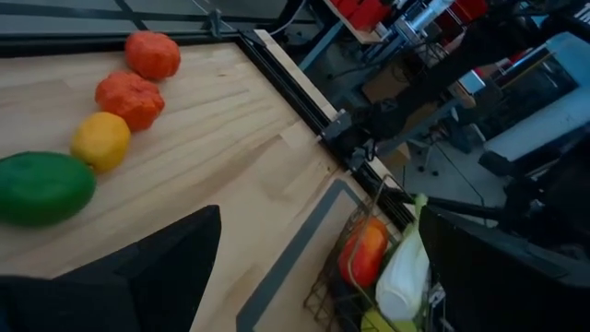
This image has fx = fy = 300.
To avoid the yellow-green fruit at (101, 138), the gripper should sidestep right.
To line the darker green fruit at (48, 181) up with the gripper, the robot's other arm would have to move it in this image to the right.
